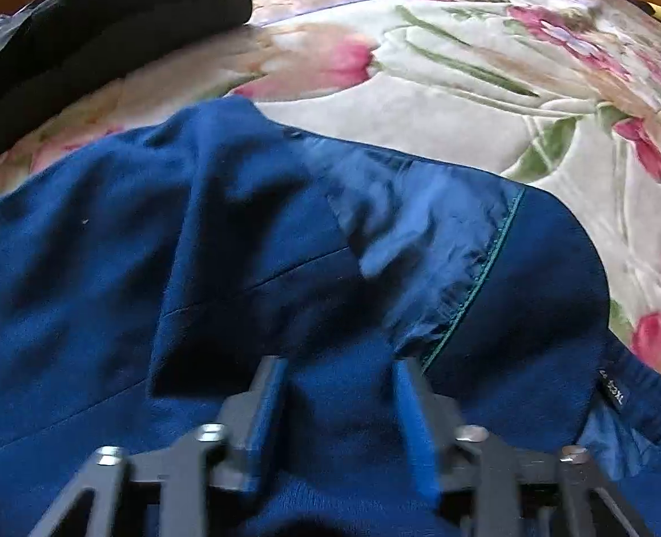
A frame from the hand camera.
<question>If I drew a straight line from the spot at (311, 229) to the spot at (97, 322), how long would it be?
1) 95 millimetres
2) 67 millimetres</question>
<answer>1</answer>
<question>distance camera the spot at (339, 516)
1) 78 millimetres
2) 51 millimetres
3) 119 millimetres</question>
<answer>1</answer>
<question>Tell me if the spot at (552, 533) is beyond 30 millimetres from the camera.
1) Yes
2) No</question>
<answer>1</answer>
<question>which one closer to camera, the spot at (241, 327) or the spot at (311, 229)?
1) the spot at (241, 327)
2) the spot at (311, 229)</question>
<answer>1</answer>
